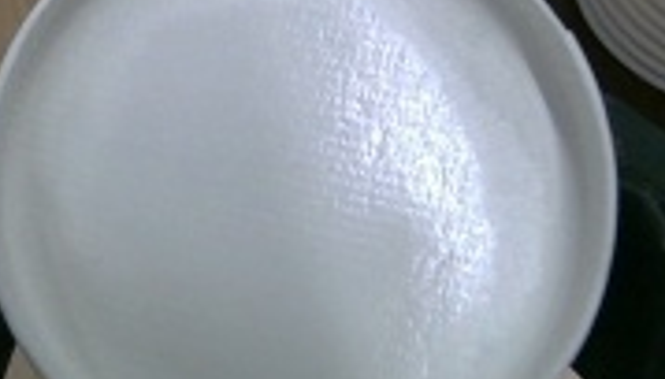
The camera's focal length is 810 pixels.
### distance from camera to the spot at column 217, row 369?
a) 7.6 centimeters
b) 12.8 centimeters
a

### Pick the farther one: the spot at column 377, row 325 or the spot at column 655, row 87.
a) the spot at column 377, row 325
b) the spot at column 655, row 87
b

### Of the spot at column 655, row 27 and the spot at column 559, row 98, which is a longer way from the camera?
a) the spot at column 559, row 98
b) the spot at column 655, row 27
b

